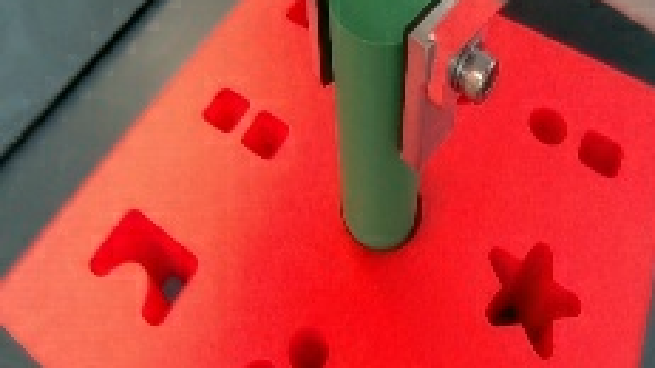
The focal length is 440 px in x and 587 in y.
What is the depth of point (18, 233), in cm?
25.0
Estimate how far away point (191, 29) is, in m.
0.322
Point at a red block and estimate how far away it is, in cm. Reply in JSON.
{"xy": [205, 298], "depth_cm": 17.5}
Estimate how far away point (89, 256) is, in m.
0.184
